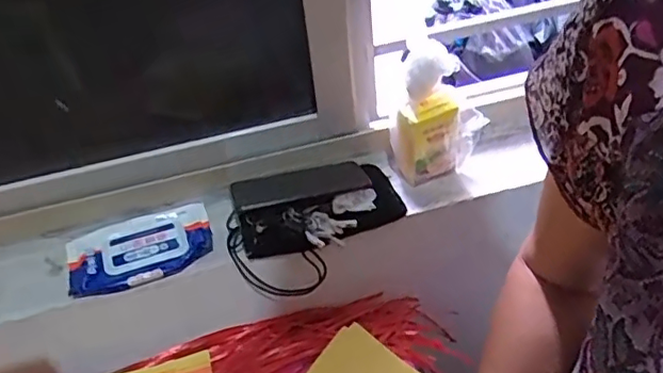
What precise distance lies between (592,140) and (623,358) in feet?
0.315

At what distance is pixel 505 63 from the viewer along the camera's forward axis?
164.7 cm

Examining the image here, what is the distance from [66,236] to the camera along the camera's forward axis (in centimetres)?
74.4

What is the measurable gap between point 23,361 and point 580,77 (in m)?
0.698

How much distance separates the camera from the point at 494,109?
0.773m

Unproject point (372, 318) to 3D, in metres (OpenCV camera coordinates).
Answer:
(0.052, 0.167, 0.756)

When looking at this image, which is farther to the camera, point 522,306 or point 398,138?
point 398,138

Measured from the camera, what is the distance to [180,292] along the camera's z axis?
702 mm

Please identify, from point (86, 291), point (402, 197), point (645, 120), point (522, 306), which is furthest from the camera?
point (402, 197)

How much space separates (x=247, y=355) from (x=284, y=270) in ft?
0.388

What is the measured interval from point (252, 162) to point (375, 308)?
24.6cm

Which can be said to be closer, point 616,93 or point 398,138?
point 616,93

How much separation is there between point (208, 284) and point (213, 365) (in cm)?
10.3

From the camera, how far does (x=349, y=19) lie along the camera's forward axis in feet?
2.178

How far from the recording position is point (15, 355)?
706mm

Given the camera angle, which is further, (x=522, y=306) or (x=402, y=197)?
(x=402, y=197)

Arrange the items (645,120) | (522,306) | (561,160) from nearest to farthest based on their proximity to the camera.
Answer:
(645,120)
(561,160)
(522,306)

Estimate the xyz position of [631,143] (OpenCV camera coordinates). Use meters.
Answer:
(0.121, -0.017, 0.240)

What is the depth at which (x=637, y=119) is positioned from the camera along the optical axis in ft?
0.778

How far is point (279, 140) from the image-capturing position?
740mm

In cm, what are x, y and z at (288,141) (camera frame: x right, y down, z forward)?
(-5.4, -5.6, 74.1)

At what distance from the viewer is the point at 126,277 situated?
2.225 feet

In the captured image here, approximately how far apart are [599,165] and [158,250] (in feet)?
1.821
